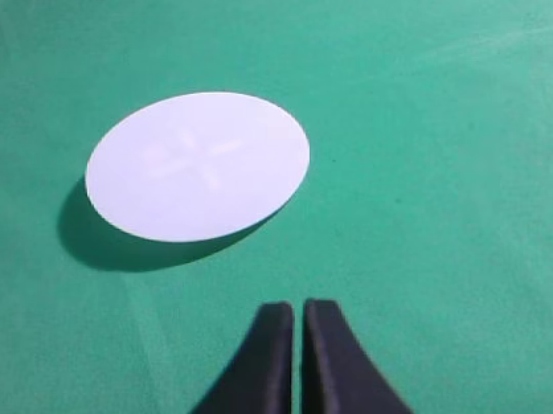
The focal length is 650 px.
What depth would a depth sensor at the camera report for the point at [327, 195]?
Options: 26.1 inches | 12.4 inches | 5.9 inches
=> 12.4 inches
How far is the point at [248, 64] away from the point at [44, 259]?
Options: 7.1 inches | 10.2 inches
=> 7.1 inches
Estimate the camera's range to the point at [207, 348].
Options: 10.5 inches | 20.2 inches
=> 10.5 inches
